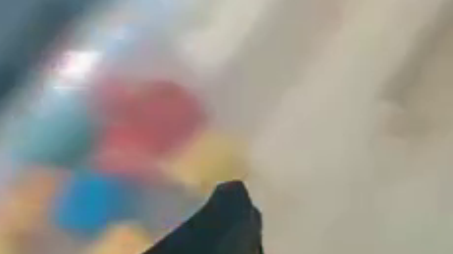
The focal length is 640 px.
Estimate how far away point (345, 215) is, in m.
0.32
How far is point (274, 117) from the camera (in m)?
0.36
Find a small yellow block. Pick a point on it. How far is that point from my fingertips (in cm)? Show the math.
Where the fingertips would meet: at (376, 212), depth ~ 11.0 cm
Small yellow block: at (207, 164), depth ~ 33.3 cm
Forward = object depth - fingertip depth = 33.3 - 11.0 = 22.3 cm
Right of the fingertips ~ -6.7 cm
Down from the fingertips ~ 1.4 cm
Distance = sqrt(forward**2 + right**2 + down**2) = sqrt(22.3**2 + (-6.7)**2 + 1.4**2) = 23.3 cm
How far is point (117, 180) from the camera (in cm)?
34.3
